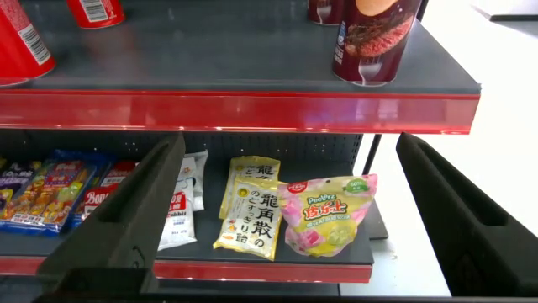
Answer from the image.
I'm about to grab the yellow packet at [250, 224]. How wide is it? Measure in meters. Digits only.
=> 0.118
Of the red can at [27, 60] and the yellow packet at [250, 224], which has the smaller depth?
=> red can
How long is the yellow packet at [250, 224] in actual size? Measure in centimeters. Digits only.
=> 17.8
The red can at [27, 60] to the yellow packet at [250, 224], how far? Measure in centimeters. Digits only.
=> 46.6
